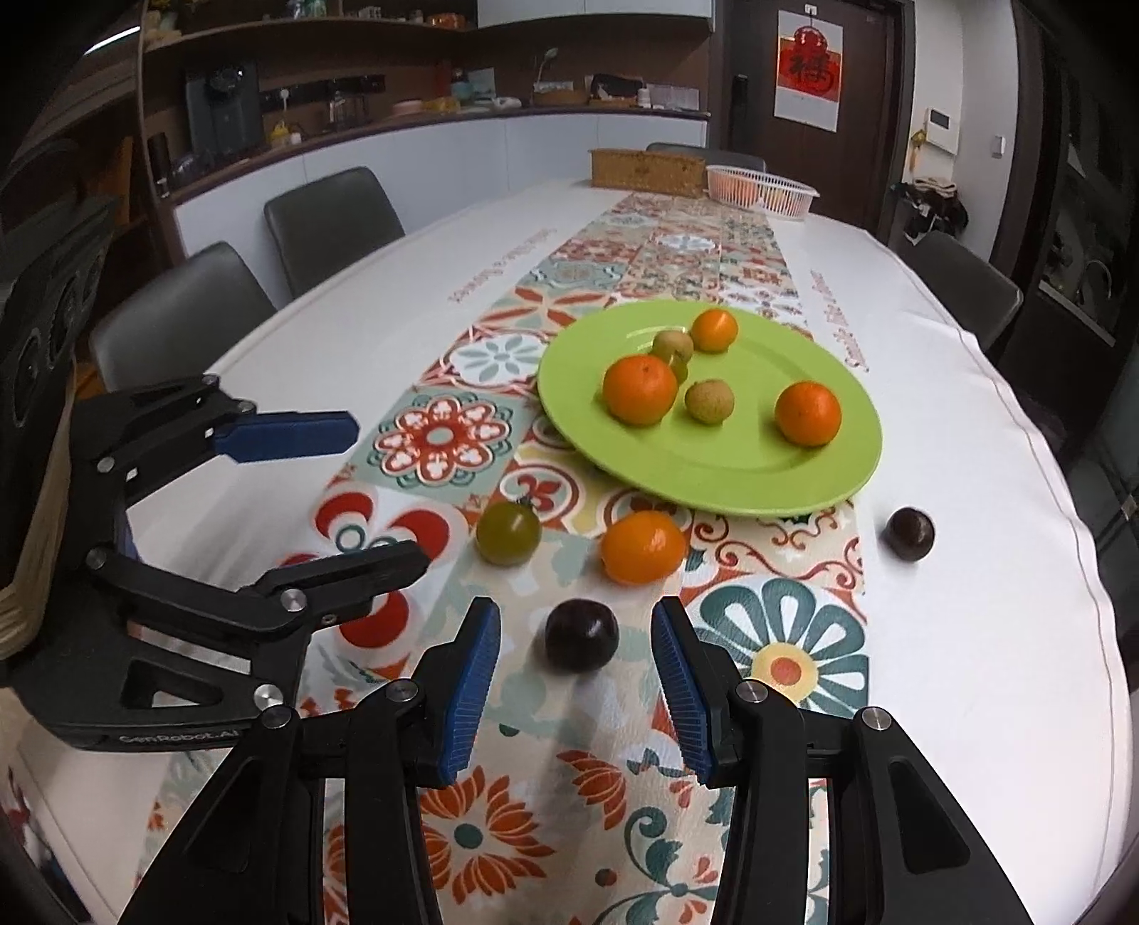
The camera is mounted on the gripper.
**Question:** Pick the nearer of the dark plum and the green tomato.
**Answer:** The dark plum.

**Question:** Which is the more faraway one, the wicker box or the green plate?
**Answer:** The wicker box.

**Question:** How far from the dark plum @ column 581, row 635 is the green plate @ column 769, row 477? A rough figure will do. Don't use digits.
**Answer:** Thirteen centimetres.

